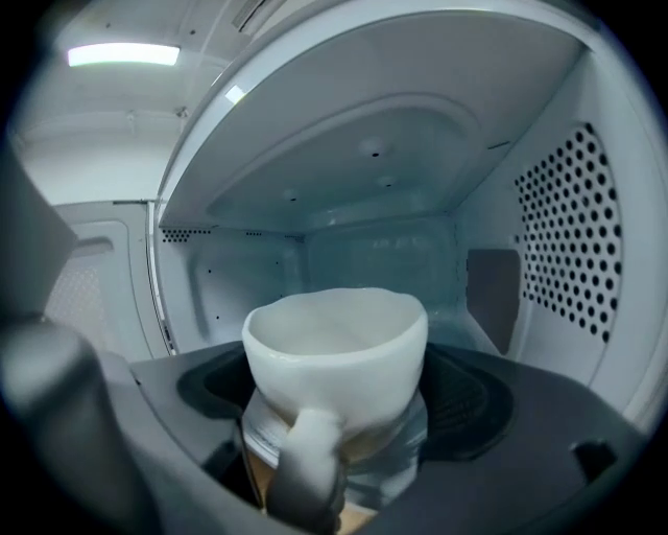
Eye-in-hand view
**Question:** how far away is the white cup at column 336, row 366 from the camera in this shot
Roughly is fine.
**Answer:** 4 centimeters

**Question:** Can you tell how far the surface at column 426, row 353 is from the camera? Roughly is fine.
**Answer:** 7 centimeters

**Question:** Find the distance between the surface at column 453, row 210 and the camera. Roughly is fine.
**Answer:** 18 centimeters

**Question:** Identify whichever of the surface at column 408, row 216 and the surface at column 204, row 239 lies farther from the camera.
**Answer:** The surface at column 408, row 216

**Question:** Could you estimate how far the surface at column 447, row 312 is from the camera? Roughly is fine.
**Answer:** 22 centimeters

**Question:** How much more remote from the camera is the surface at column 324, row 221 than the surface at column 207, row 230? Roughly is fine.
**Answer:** 11 centimeters

